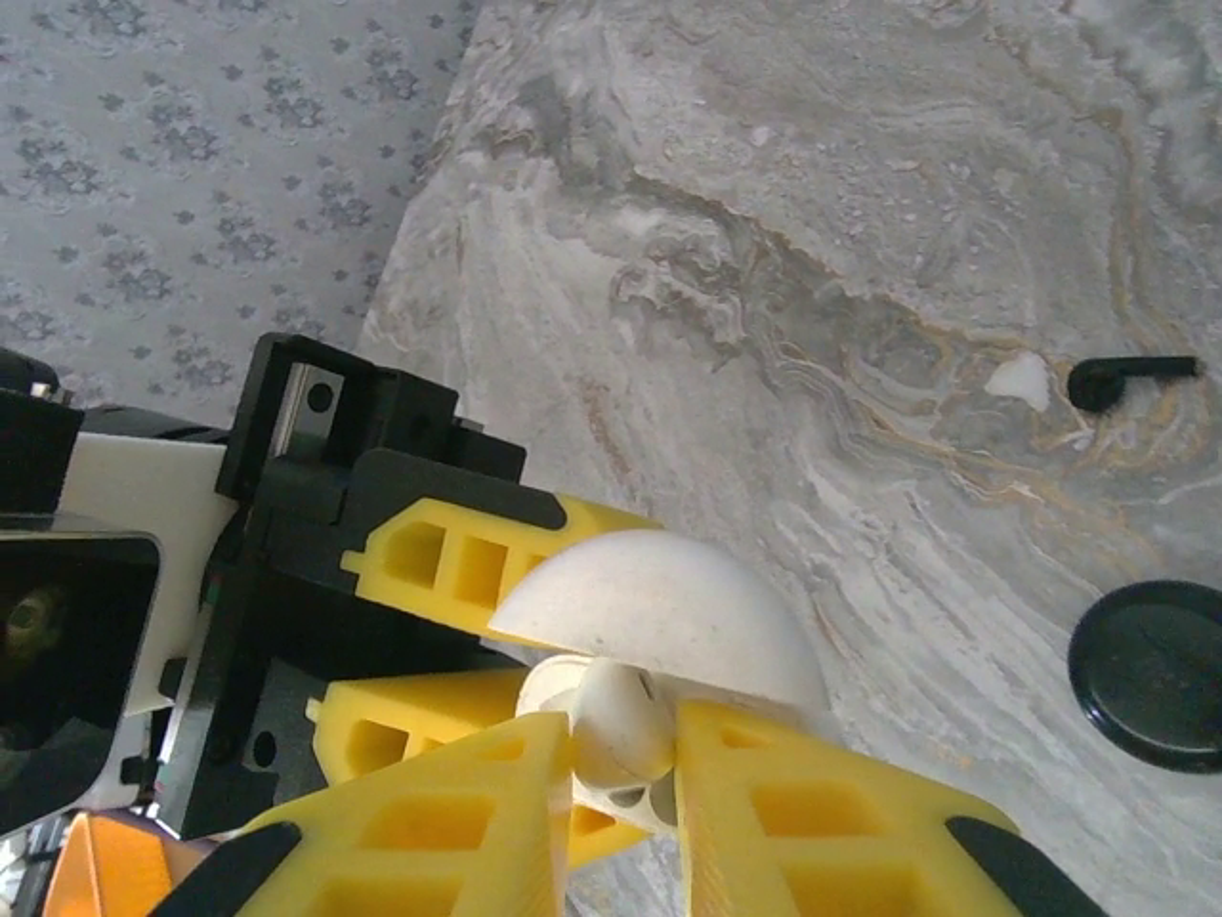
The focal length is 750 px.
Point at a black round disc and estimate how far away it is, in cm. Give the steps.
Pixel: (1148, 640)
Edges: (1145, 583), (1145, 761)
Apparent size = 761 - 583 = 178 px
Physical size ≈ 4.7 cm
Depth = focal length · physical size / apparent size = 750 · 4.7 / 178 = 19.8 cm
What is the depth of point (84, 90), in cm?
52.0
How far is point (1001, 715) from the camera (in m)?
0.235
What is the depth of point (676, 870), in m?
0.311
